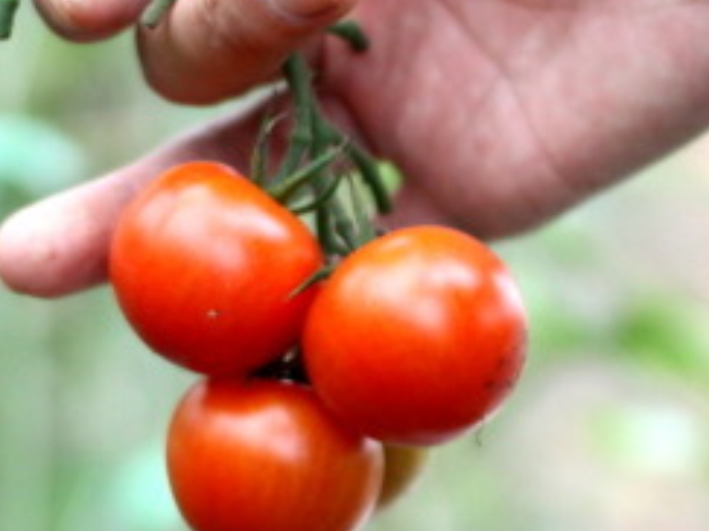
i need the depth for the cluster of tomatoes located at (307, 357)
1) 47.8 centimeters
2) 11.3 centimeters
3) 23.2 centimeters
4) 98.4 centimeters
1
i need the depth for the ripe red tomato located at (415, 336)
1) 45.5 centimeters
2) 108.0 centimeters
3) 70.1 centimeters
1
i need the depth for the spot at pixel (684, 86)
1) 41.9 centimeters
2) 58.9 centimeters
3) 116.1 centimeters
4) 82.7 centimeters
2
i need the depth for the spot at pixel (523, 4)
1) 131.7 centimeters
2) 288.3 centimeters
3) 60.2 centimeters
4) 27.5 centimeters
3
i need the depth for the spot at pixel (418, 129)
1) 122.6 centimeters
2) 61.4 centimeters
2
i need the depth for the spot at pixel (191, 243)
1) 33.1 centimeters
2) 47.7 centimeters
2
